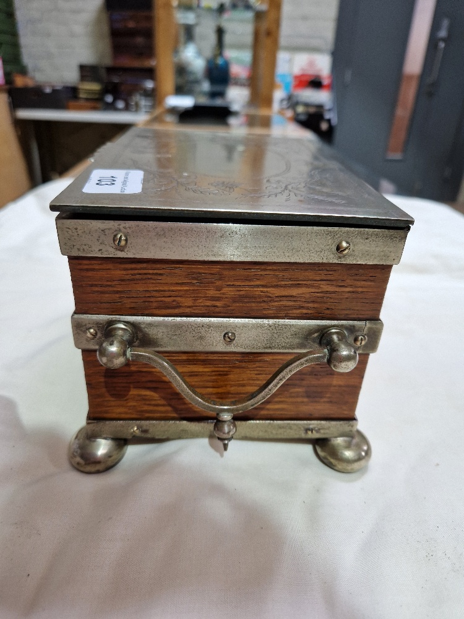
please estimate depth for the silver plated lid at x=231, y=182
26.0 cm

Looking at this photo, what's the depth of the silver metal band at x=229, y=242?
21.7 cm

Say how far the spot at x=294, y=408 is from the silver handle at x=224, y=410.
4.7 cm

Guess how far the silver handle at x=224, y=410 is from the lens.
23.3 cm

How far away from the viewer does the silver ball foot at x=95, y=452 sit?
26.1 cm

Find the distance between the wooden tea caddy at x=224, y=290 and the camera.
22.9 cm

